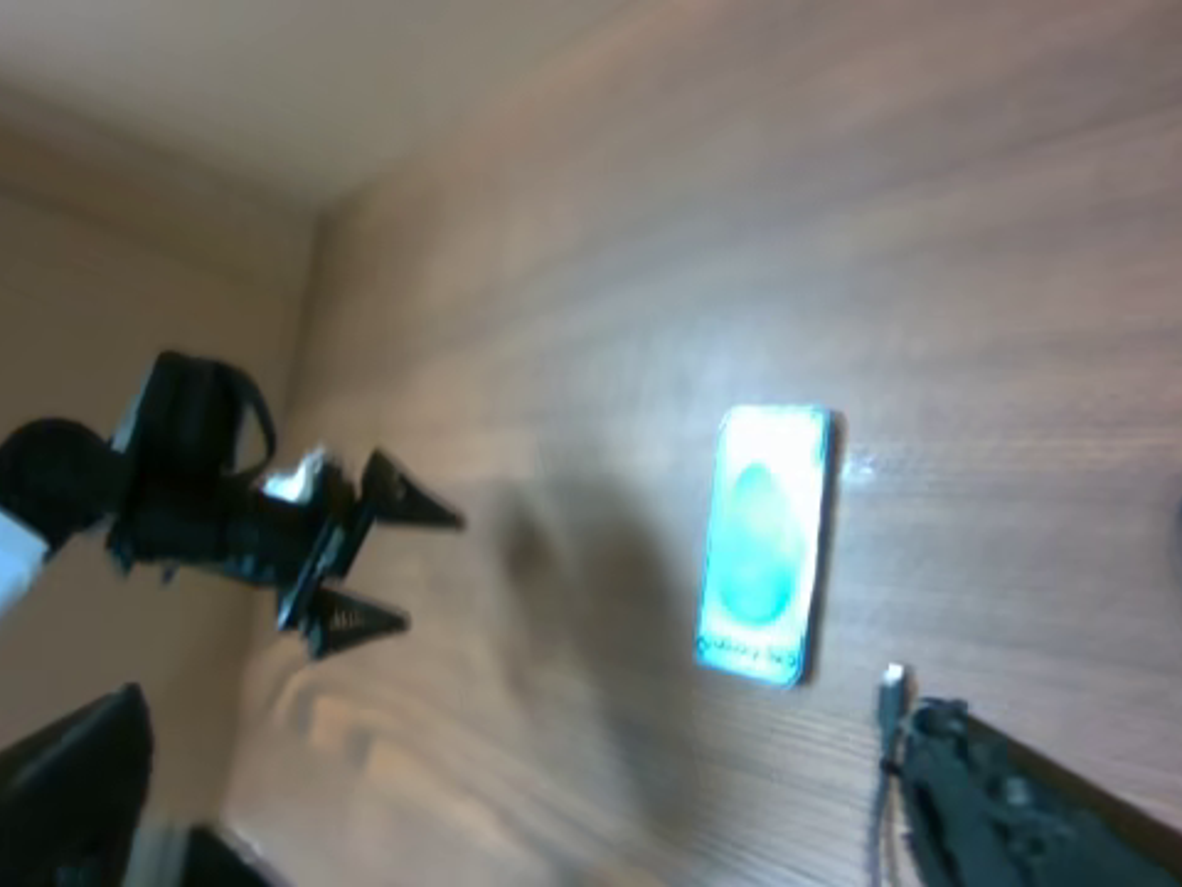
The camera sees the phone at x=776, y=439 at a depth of 45 cm.
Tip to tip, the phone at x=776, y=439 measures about 15 cm.
